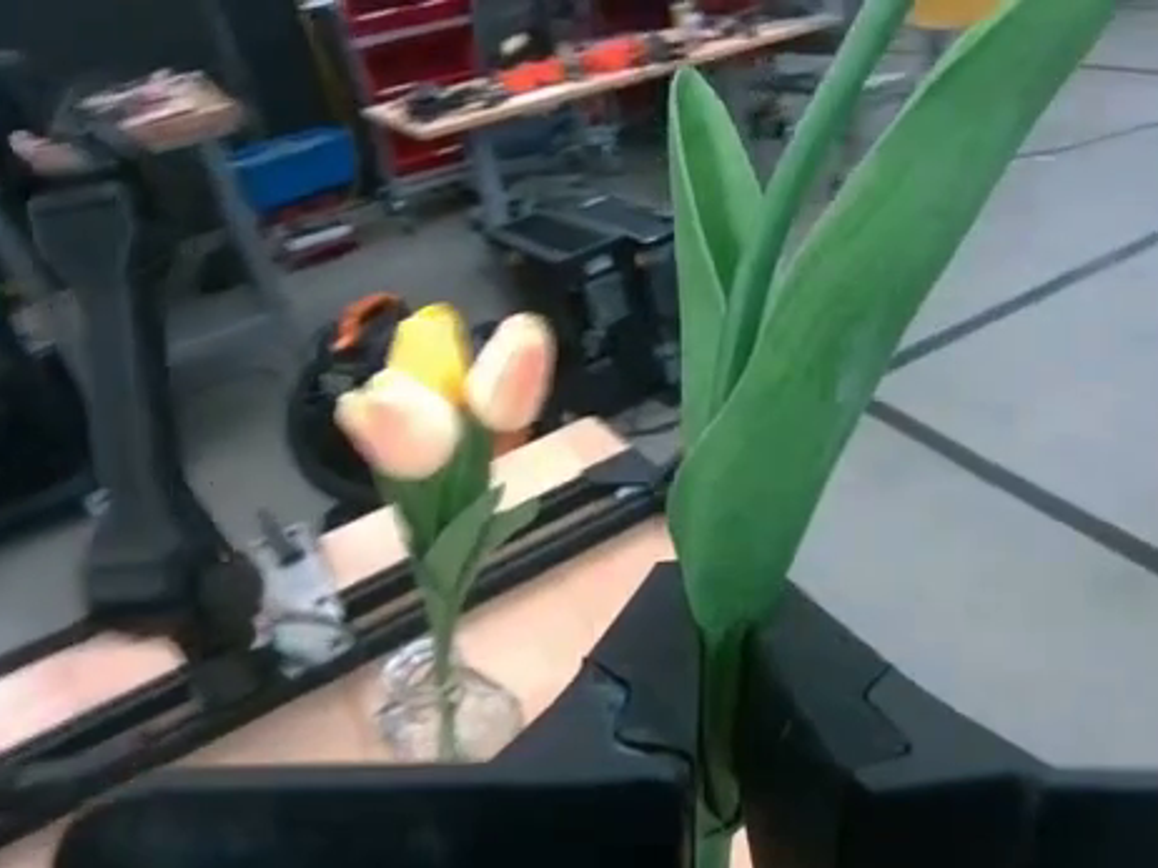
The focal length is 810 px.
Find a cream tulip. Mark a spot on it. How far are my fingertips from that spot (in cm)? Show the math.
Where the fingertips would meet: at (715, 593), depth ~ 10.9 cm
Cream tulip: at (510, 377), depth ~ 32.0 cm
Ahead = object depth - fingertip depth = 32.0 - 10.9 = 21.1 cm
Right of the fingertips ~ -6.1 cm
Down from the fingertips ~ -4.9 cm
Straight-line distance = sqrt(ahead**2 + right**2 + down**2) = sqrt(21.1**2 + (-6.1)**2 + (-4.9)**2) = 22.5 cm
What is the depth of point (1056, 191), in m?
3.479
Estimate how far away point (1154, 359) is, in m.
2.356
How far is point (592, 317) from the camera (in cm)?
229.1
